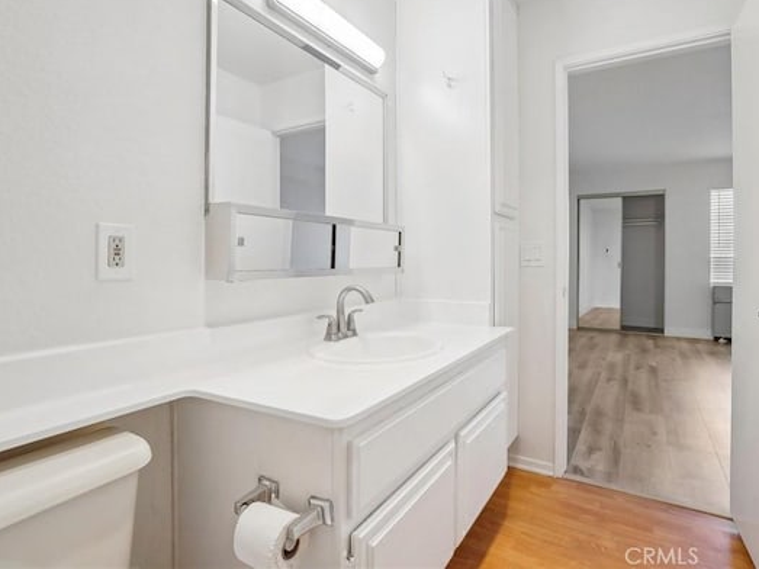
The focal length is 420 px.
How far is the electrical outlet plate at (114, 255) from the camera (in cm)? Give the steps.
Endpoints: (114, 223), (113, 280)
Actual size ≈ 12.9 cm
Size in pixels = √((114 - 113)² + (280 - 223)²) = 57 px
Distance from the camera = focal length · actual size / size in pixels = 420 · 12.9 / 57 = 95.1 cm
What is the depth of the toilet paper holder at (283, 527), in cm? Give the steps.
Endpoints: (234, 523), (333, 523)
Actual size ≈ 19.3 cm
Size in pixels = 333 - 234 = 99 px
Distance from the camera = focal length · actual size / size in pixels = 420 · 19.3 / 99 = 81.9 cm
